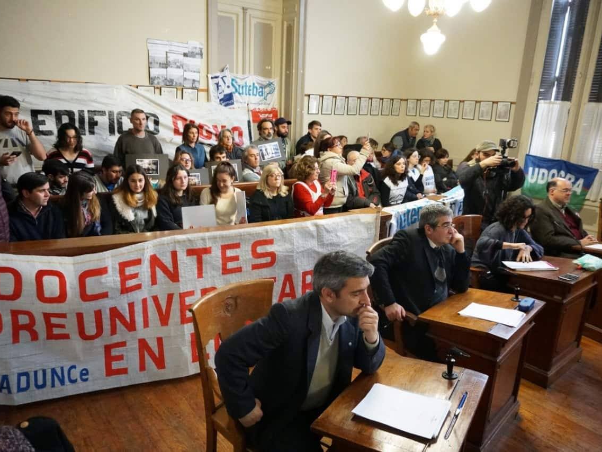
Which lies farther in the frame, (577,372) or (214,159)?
(214,159)

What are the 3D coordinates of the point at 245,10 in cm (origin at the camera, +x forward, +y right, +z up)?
(710, -88, 340)

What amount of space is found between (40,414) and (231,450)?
1.06m

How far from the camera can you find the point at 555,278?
308 centimetres

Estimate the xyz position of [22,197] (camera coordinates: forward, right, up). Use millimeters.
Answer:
(2832, -1782, 180)

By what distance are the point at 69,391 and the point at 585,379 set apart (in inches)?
138

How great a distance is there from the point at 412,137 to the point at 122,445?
7642mm

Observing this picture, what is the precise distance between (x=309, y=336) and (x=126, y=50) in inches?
214

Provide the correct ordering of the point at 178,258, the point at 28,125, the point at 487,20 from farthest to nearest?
1. the point at 487,20
2. the point at 28,125
3. the point at 178,258

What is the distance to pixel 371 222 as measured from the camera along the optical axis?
343 cm

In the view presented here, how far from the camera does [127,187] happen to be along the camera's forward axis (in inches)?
134

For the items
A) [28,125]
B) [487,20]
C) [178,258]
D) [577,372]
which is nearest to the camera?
[178,258]

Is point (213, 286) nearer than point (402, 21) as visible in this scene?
Yes

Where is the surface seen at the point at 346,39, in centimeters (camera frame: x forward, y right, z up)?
(806, 80, 333)

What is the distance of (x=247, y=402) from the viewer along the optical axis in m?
1.69

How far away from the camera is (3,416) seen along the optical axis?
2.37 meters

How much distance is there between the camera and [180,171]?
12.2 feet

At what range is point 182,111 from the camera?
19.8 feet

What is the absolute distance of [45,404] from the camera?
2.50 meters

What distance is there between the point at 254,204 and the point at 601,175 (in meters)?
5.68

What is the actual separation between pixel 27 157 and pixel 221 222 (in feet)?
7.53

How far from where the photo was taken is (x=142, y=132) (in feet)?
16.7

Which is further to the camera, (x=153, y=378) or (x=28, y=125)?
(x=28, y=125)
